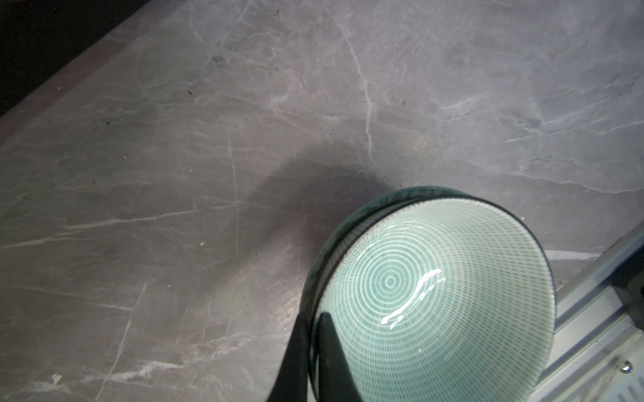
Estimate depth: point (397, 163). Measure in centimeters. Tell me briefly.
15.8cm, roughly.
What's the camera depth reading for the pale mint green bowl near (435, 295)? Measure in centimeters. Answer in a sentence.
Its depth is about 12.8cm.
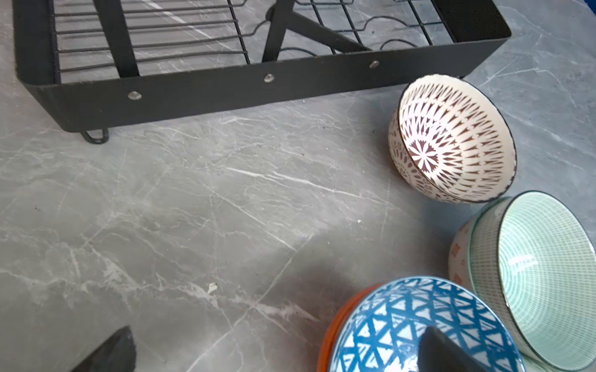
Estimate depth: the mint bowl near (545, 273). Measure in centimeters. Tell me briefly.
26.8cm, roughly.
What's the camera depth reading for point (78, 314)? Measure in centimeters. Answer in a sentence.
Its depth is about 18.9cm.
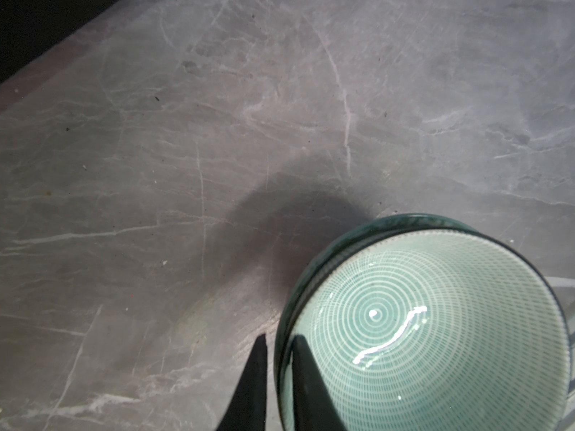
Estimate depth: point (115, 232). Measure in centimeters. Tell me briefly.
14.4cm, roughly.
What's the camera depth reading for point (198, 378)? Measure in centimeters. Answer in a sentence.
Its depth is about 15.9cm.
